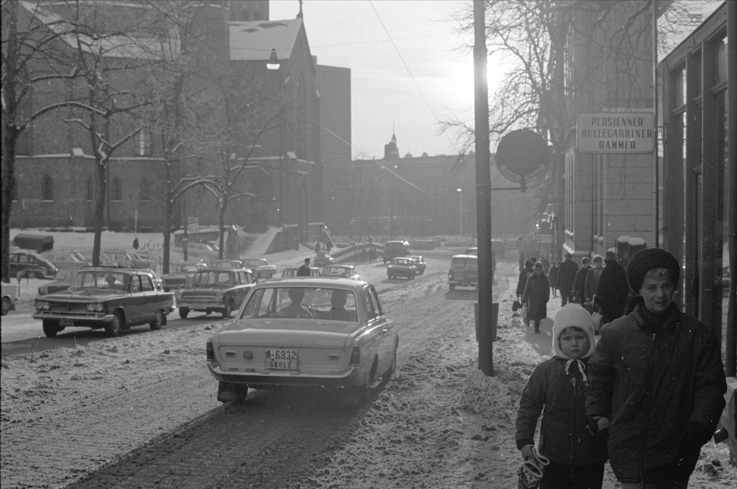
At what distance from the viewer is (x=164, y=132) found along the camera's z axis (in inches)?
1129

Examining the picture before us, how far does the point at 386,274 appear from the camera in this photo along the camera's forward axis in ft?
170

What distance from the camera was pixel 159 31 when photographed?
66.3 feet

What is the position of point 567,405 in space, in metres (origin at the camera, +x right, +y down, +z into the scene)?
(1.04, 0.85, 4.30)

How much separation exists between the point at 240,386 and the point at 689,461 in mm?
6438

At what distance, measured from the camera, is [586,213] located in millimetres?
31391

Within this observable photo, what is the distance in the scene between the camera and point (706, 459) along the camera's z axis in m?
6.95

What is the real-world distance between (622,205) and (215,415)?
61.4ft

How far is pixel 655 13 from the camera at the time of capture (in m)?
11.7

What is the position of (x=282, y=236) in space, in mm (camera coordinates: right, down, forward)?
(-7686, -716, 73625)

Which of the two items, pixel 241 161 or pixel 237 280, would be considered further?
pixel 241 161

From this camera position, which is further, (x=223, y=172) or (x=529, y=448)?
(x=223, y=172)

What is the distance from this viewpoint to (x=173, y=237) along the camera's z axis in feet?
211

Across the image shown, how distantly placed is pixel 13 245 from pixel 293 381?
4519cm

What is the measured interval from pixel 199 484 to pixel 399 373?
256 inches

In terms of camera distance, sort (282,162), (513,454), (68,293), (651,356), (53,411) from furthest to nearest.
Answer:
(282,162) > (68,293) > (53,411) > (513,454) > (651,356)

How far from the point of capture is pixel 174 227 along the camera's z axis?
66.8m

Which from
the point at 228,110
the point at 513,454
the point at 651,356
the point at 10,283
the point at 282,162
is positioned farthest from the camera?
the point at 282,162

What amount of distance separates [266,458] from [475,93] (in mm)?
6373

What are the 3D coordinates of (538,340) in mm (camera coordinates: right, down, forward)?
(3511, 1994, 16969)

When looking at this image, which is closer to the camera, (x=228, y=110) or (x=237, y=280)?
(x=237, y=280)

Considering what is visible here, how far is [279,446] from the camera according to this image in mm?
7594

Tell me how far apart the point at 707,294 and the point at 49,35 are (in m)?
19.7
